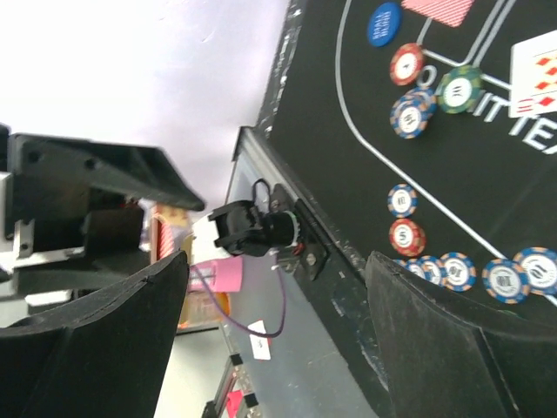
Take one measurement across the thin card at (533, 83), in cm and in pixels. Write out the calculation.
Actual size ≈ 6.3 cm
Endpoints: (533, 38), (533, 114)
Size in pixels = 114 - 38 = 76 px
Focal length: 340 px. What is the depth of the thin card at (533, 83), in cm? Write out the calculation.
Distance from the camera = focal length × actual size / size in pixels = 340 × 6.3 / 76 = 28.2 cm
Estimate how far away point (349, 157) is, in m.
0.489
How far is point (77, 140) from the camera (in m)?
0.242
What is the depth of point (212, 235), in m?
0.540
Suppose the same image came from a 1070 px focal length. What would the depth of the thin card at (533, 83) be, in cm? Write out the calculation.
Distance from the camera = focal length × actual size / size in pixels = 1070 × 6.3 / 76 = 88.7 cm
